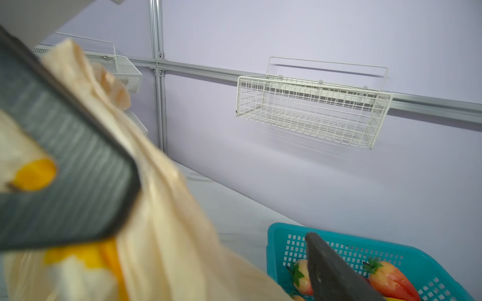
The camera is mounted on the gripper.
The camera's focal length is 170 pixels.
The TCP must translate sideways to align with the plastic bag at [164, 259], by 1.5 cm left.
